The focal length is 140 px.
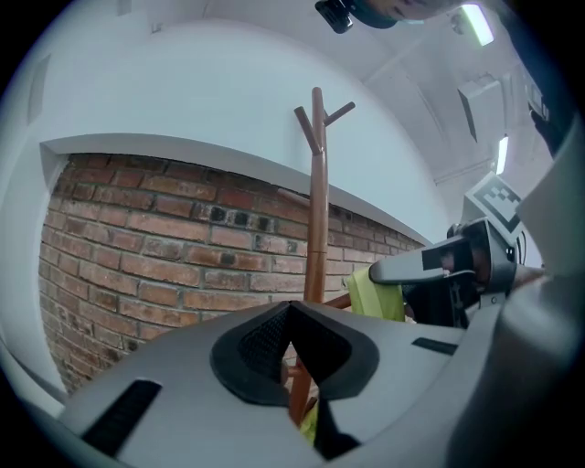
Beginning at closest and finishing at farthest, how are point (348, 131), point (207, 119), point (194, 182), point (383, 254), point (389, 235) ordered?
point (207, 119) < point (194, 182) < point (348, 131) < point (383, 254) < point (389, 235)

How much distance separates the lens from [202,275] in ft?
1.03

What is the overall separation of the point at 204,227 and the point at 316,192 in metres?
0.30

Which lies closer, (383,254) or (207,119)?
(207,119)

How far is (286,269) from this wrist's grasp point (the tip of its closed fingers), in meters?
0.32

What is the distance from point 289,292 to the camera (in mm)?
416

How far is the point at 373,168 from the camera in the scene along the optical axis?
19.08 inches

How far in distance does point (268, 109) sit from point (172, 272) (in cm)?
50.3

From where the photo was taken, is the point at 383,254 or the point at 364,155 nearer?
the point at 364,155

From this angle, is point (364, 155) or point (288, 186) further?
point (364, 155)

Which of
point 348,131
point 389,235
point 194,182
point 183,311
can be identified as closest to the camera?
point 183,311

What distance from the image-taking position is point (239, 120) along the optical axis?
0.26m

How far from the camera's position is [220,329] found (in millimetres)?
61

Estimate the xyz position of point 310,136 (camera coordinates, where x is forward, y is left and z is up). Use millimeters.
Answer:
(239, -38, 194)

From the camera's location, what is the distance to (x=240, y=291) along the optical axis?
35.3 cm

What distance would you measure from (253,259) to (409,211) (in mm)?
808

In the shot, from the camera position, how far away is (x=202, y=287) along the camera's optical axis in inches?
12.20

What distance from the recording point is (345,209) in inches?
23.22

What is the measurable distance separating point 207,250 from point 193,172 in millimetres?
237

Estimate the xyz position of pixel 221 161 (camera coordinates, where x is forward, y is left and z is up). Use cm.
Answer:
(29.0, 16.8, 17.7)

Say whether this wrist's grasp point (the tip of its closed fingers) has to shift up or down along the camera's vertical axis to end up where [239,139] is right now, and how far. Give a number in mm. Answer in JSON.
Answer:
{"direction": "up", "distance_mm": 262}

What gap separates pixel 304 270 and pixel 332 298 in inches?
6.74

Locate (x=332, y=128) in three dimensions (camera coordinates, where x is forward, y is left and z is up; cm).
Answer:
(41.0, -14.7, 37.8)

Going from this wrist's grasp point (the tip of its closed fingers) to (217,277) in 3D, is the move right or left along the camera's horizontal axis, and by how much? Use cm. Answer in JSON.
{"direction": "left", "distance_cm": 20.4}

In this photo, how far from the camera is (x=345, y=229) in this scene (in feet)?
1.87

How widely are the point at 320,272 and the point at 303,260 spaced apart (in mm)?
235

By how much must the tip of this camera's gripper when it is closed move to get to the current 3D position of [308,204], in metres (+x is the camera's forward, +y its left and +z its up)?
(0.134, -0.023, 0.107)
